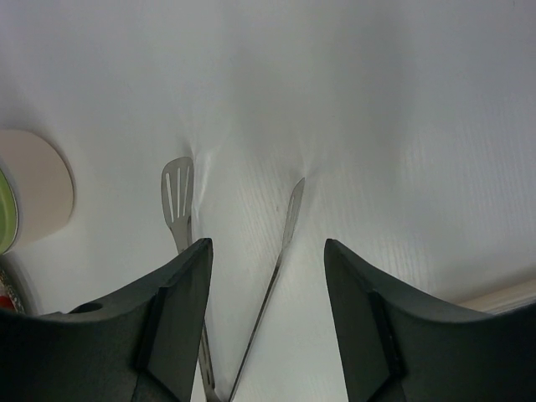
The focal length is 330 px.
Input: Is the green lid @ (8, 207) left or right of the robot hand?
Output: Easy: left.
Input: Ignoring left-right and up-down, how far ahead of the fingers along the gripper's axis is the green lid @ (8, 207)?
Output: That'd be 3.5 inches.
